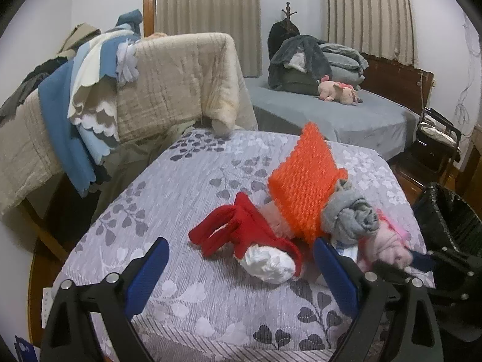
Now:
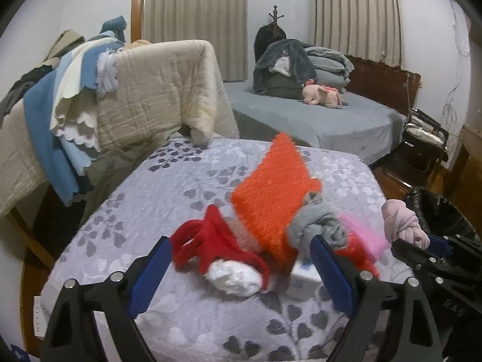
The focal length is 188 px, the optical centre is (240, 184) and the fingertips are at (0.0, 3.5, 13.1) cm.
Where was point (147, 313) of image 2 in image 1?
[173, 304]
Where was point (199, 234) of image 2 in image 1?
[235, 219]
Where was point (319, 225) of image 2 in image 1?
[352, 209]
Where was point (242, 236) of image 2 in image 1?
[276, 222]
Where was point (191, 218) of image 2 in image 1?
[221, 205]
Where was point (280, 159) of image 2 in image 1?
[310, 148]
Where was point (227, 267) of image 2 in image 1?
[264, 252]
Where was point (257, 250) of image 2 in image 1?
[290, 236]
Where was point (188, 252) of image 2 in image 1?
[220, 239]
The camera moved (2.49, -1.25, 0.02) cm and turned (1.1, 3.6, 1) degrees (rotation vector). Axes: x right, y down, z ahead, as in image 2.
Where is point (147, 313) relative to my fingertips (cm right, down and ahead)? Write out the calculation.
Same point in image 1: (173, 304)
Lens distortion: too large to triangulate
Depth by eye ≈ 16.0 cm
Right of the camera ≈ -10.8 cm
Down from the camera ≈ 15.0 cm
Offset = (right, down, depth) - fingertips = (-10.8, 15.0, 16.0) - (0.0, 3.5, 13.1) = (-10.8, 11.5, 2.9) cm
Between the fingers? no
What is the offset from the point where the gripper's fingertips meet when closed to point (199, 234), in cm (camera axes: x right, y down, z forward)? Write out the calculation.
Same point in image 1: (235, 219)
Lens distortion: small
Without the rotation = (235, 219) rotated by (-1.1, -3.6, -1) degrees = (224, 223)
Disparity in x = 224 - 199 = 25 px
Pixels from centre = 224 - 240 = -16 px
Depth = (focal length · move right - pixels from centre · move ahead) / disparity = (188 · 2.49 - (-16) · 0.02) / 25 = (468.12 - (-0.32)) / 25 = 468.44 / 25 = 18.7 cm
Right of the camera ≈ -4.3 cm
Down from the camera ≈ 5.2 cm
Offset = (right, down, depth) - fingertips = (-4.3, 5.2, 18.7) - (0.0, 3.5, 13.1) = (-4.3, 1.7, 5.6) cm
Between the fingers? no
